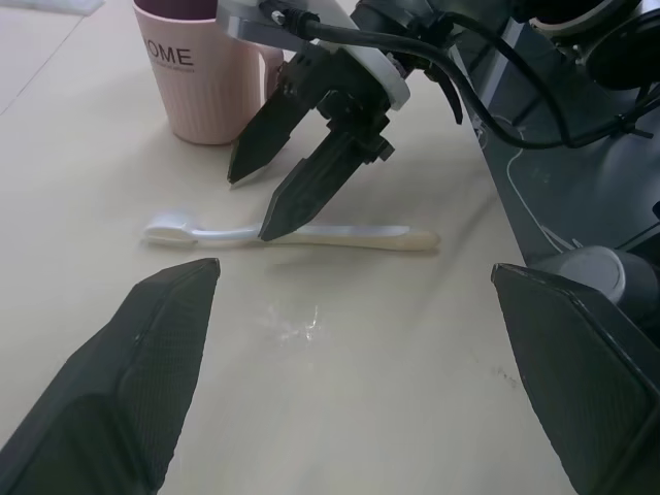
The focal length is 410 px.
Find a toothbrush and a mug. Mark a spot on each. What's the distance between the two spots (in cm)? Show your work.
Toothbrush: pixel (330, 236), depth: about 25.8 cm
Mug: pixel (201, 87), depth: about 26.5 cm
Difference in the image plane: about 13.0 cm
Depth difference = 26.5 - 25.8 = 0.7 cm
Distance = sqrt(difference in the image plane^2 + depth difference^2) = sqrt(13.0^2 + 0.7^2) = 13.0 cm
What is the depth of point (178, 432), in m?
0.076
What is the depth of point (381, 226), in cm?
27.6
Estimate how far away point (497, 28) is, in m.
0.250
